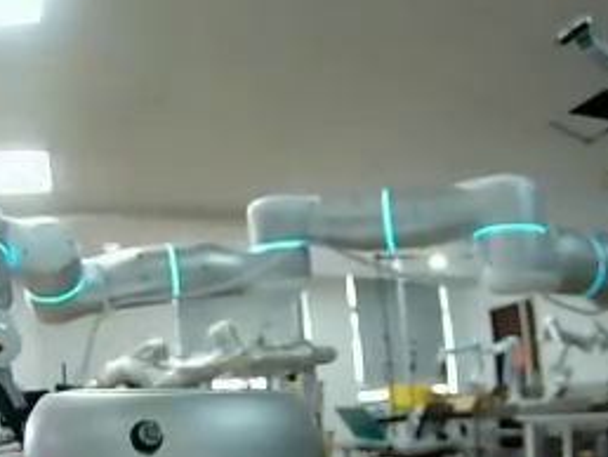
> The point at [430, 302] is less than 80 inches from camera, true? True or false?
False
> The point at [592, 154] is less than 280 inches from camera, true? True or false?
True
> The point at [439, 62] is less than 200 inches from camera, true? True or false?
True
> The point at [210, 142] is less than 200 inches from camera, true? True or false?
True
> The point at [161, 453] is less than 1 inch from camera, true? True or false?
False
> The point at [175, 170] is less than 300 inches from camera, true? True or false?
True
